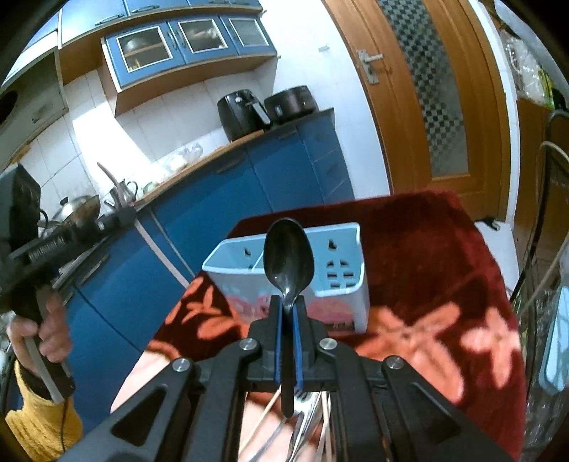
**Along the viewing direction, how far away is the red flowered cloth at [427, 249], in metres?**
Estimated at 0.279 m.

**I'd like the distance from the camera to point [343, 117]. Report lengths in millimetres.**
I'd say 1223 mm.

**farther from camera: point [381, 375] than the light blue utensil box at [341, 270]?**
No

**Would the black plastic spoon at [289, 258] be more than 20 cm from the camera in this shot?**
No

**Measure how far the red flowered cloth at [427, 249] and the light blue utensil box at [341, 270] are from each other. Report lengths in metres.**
It comes to 0.148 m.

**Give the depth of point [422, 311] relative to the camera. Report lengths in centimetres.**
22.8 cm.

